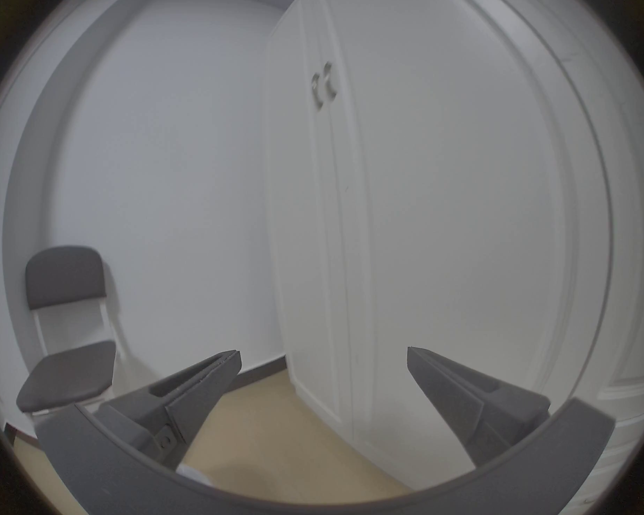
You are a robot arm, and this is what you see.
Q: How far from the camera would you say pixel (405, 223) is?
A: 24.6 centimetres.
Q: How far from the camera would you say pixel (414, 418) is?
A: 24.5 centimetres.
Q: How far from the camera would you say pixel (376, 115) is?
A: 24.7 centimetres.
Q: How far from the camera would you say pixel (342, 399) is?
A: 41.4 centimetres.
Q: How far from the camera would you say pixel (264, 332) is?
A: 86.6 centimetres.
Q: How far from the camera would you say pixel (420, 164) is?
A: 21.2 centimetres.
